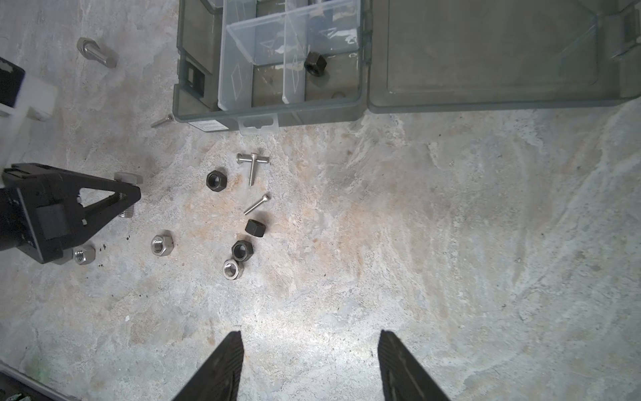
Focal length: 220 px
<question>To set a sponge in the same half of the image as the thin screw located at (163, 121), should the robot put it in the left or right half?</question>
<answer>left</answer>
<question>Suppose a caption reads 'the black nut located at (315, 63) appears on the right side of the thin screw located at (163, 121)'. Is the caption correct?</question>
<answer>yes</answer>
